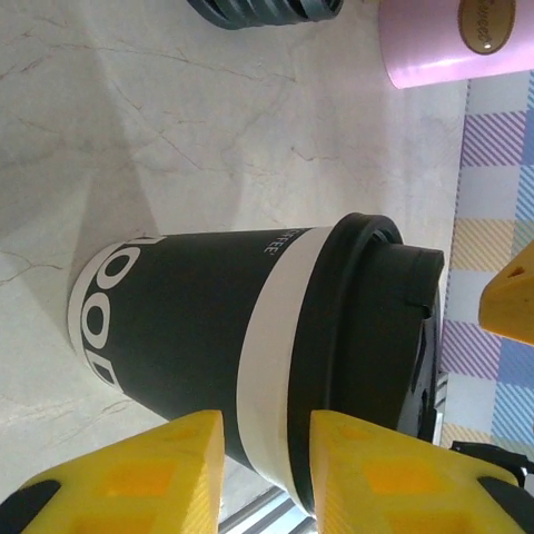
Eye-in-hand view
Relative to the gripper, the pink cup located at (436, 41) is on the right.
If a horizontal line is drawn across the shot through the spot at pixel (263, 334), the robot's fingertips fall below it.
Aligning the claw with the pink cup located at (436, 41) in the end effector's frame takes 0.15 meters to the right and 0.08 meters up.
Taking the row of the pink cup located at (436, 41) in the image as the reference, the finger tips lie below it.
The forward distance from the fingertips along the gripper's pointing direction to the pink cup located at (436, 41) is 0.34 meters.
